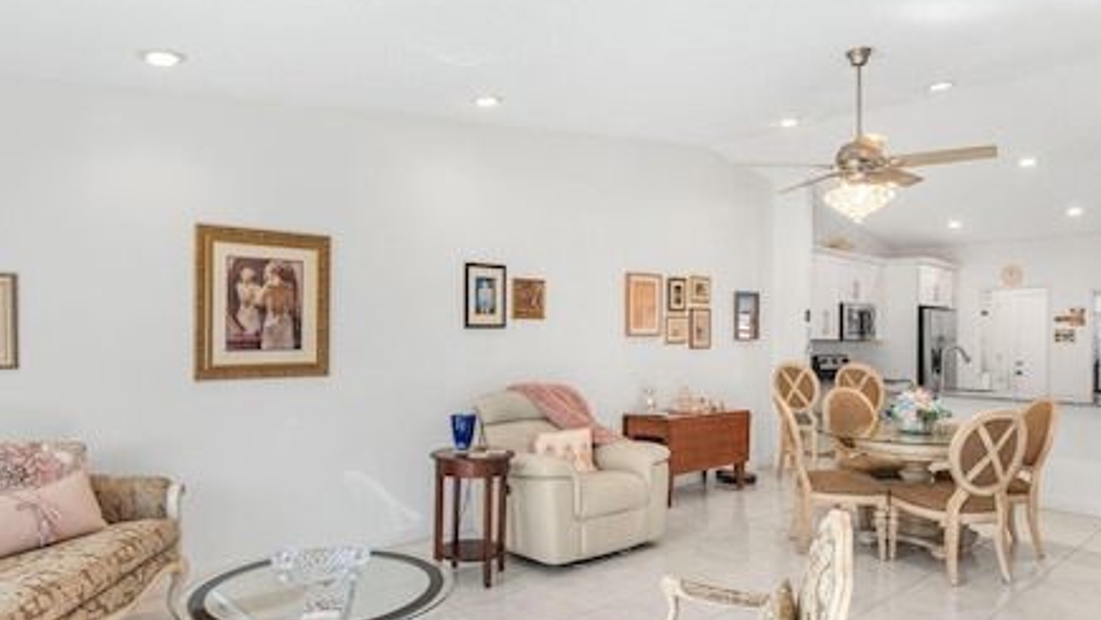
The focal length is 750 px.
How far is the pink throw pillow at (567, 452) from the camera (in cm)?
479.3
